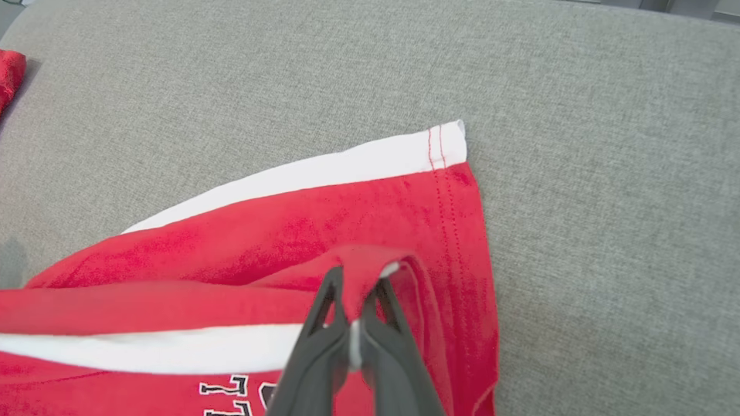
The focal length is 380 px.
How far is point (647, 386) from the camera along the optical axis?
0.534 ft

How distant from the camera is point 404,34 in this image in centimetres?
23.4

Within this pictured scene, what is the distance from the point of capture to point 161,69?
0.29 metres

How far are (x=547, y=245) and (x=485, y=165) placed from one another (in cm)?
5.1

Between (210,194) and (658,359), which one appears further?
(210,194)

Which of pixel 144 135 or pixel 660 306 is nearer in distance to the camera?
pixel 660 306

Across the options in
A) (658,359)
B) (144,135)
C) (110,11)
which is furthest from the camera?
(110,11)

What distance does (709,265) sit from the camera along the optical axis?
174 millimetres

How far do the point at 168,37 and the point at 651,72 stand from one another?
1.091 feet

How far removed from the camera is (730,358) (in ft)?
0.53

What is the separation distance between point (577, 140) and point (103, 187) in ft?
1.01

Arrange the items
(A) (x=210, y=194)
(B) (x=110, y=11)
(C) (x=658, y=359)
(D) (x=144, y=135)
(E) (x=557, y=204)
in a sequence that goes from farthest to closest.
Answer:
(B) (x=110, y=11), (D) (x=144, y=135), (A) (x=210, y=194), (E) (x=557, y=204), (C) (x=658, y=359)

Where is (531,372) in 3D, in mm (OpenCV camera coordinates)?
(72, 74, 173)

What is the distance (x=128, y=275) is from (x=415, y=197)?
173 mm

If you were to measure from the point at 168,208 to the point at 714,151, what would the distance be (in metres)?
0.30

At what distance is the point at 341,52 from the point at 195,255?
6.26 inches

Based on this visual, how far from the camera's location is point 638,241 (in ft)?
0.60

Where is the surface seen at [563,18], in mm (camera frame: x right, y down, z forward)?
(97, -95, 197)

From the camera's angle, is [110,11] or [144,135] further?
[110,11]

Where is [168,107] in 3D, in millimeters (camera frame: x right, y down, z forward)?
(-151, -75, 278)

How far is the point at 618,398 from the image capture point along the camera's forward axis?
16.3cm

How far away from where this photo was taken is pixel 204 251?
0.21m

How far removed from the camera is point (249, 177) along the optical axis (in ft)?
0.77
